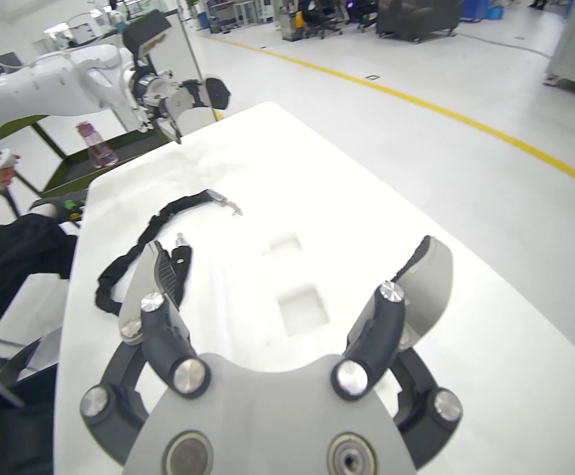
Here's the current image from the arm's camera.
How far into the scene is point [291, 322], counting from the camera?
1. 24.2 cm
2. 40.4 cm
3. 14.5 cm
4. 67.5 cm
1
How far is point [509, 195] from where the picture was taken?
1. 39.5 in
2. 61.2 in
1
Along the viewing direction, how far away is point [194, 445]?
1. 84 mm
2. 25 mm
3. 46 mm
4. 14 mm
3
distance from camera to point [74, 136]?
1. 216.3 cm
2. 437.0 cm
1
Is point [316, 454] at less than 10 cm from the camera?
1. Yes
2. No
1
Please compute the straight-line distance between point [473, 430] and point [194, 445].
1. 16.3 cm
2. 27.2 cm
2
